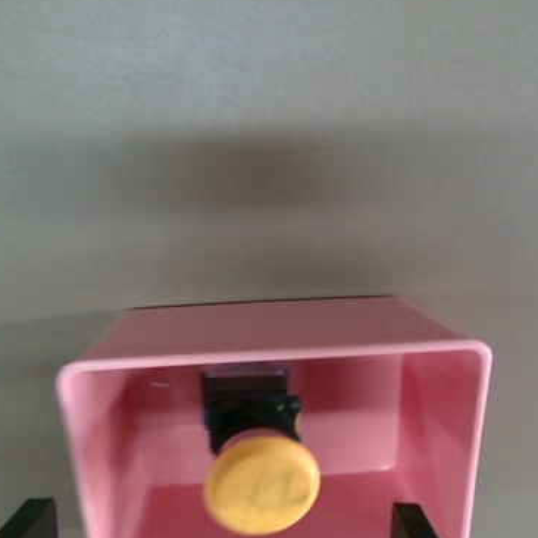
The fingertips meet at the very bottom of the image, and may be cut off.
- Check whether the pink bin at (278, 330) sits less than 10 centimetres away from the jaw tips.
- yep
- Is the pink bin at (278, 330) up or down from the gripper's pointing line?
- up
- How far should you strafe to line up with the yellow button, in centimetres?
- 0.9 centimetres right
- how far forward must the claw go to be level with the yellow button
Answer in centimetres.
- 2.5 centimetres
